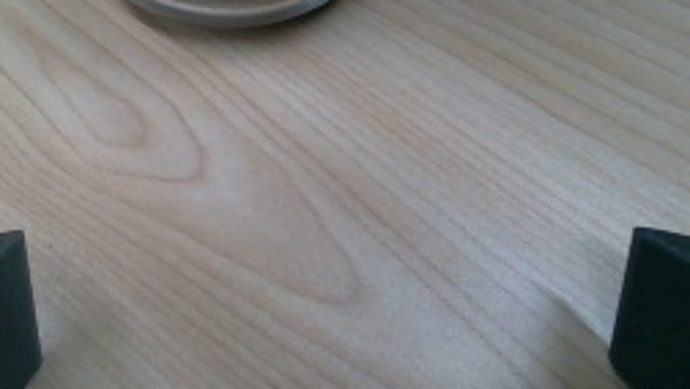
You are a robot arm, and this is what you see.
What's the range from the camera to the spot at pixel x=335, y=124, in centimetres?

15.8 centimetres

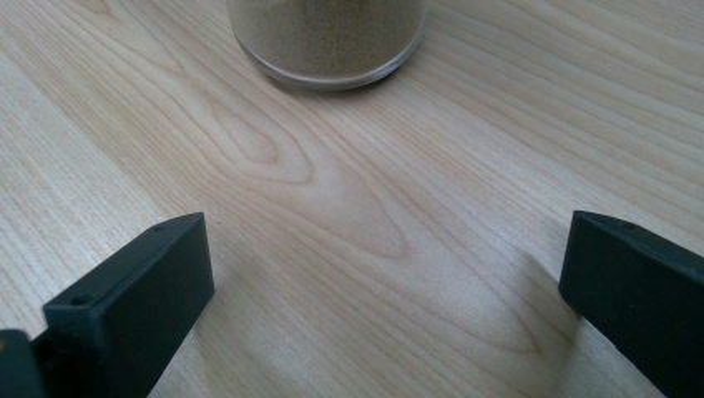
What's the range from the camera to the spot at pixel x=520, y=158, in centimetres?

15.3 centimetres

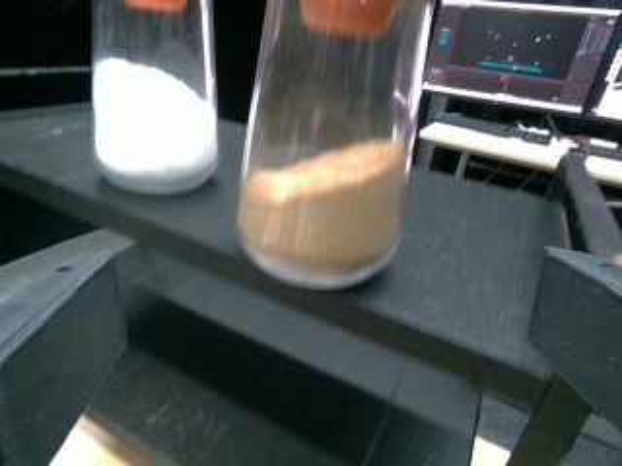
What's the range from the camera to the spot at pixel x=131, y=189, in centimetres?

20.8 centimetres

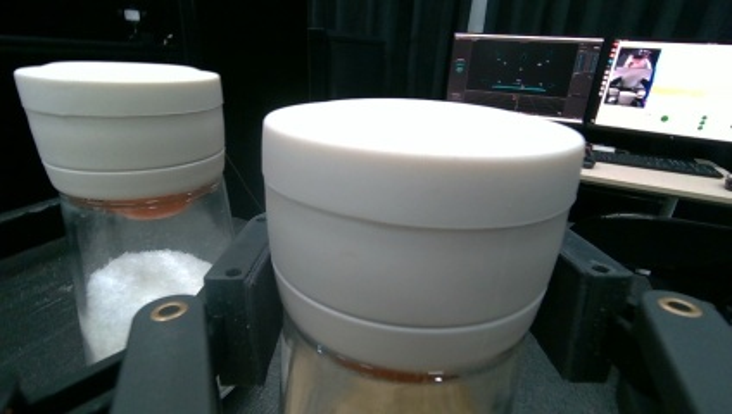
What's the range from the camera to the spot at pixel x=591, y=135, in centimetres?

205.8 centimetres

